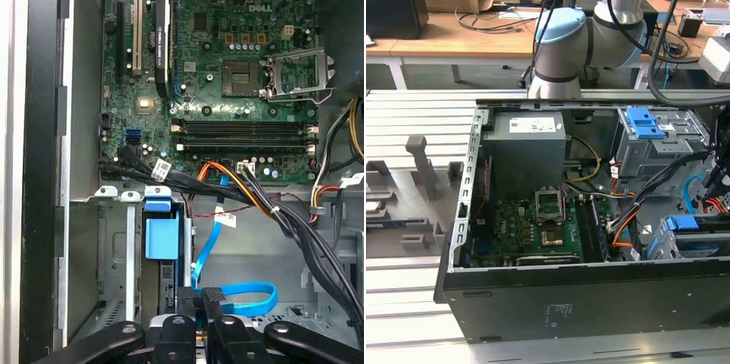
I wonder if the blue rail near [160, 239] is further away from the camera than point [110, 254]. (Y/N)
N
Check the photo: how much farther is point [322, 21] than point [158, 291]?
0.143 m
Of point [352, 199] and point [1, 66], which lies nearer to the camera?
point [352, 199]
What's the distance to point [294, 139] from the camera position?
0.330 m
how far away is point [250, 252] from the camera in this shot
0.354 m
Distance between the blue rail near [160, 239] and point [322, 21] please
0.317 m
